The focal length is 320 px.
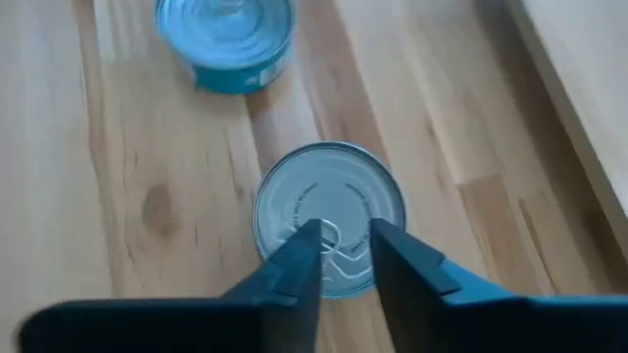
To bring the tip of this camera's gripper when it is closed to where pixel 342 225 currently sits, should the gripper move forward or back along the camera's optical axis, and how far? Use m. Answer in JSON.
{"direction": "forward", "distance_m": 0.026}

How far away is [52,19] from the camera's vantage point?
8.37 inches

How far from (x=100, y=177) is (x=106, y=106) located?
0.048 m

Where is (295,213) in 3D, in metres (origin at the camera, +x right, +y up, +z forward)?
(-0.011, -0.015, 0.135)

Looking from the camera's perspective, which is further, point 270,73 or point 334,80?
point 334,80

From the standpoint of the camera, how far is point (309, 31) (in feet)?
0.801

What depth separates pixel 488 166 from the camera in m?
0.238

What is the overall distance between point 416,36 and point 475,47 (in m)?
0.053

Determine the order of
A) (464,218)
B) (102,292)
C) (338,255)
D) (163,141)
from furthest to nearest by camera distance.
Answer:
(464,218) → (163,141) → (102,292) → (338,255)

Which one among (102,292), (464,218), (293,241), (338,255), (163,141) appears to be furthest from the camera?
(464,218)

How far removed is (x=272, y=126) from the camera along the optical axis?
8.59 inches

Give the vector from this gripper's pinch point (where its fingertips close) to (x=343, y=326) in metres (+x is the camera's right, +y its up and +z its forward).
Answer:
(0.003, -0.071, 0.083)

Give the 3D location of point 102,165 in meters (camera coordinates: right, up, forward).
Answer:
(-0.133, 0.007, 0.193)

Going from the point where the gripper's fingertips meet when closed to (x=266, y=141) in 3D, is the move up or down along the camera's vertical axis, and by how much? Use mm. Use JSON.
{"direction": "up", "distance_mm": 42}

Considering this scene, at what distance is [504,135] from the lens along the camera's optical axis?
24.8 centimetres

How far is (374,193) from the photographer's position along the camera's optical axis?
0.451 feet

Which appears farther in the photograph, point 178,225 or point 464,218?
point 464,218

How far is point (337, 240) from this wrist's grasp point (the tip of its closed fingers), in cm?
2.6

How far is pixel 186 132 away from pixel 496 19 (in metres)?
0.276

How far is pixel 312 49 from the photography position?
24.0 cm

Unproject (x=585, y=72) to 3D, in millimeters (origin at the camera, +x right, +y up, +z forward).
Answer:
(184, 73, 220)

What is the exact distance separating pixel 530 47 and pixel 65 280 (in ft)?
1.100

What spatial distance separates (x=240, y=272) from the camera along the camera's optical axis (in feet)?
0.625

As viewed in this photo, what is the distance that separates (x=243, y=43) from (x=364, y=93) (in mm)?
92

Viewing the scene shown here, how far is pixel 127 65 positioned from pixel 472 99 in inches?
9.99

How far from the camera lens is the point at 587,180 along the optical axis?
25.0cm

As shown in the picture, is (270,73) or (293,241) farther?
(270,73)
